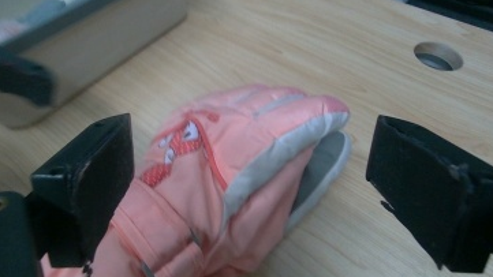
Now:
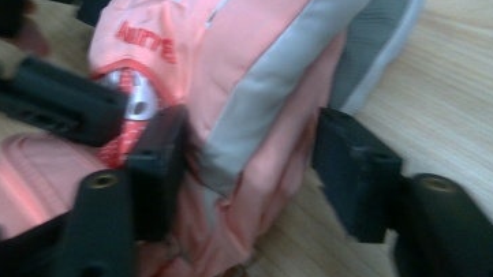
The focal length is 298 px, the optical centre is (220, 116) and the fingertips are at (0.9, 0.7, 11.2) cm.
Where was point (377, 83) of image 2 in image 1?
[324, 193]
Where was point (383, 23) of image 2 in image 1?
[328, 157]
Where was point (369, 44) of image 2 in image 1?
[321, 168]
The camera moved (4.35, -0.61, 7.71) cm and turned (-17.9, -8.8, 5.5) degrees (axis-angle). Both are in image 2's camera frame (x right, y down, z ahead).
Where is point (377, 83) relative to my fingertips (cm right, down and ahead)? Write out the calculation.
Same point in image 1: (324, 193)
Lens distortion: small
Without the rotation = (324, 193) rotated by (17.9, 8.8, -5.5) degrees = (378, 87)
Shift in y = 87 - 83 = 4 px, too small to triangulate
Depth by eye ~ 14.4 cm
Right of the camera = (x - centre x) * depth / focal length = (377 - 220) * 14.4 / 298 = 7.6 cm
Down from the camera = (y - centre y) * depth / focal length = (83 - 116) * 14.4 / 298 = -1.6 cm
Offset = (right, down, depth) - fingertips = (7.6, -1.6, 14.4) - (0.9, 0.7, 11.2) = (6.7, -2.3, 3.2) cm
Between the fingers? no
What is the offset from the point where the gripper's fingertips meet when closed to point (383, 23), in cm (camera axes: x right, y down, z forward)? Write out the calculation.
Same point in image 1: (328, 157)
Lens distortion: small
Without the rotation = (328, 157) rotated by (17.9, 8.8, -5.5) degrees = (384, 49)
Shift in y = 49 - 23 = 26 px
Pixels from centre = 49 - 116 = -67 px
Depth = (focal length * move down - pixels from centre * move ahead) / shift = (298 * (-0.61) - (-67) * 7.71) / 26 = (-181.78 - (-516.57)) / 26 = 334.79 / 26 = 12.9 cm
Right of the camera = (x - centre x) * depth / focal length = (383 - 220) * 12.9 / 298 = 7.1 cm
Down from the camera = (y - centre y) * depth / focal length = (23 - 116) * 12.9 / 298 = -4.0 cm
Offset = (right, down, depth) - fingertips = (7.1, -4.0, 12.9) - (0.9, 0.7, 11.2) = (6.2, -4.7, 1.7) cm
Between the fingers? no
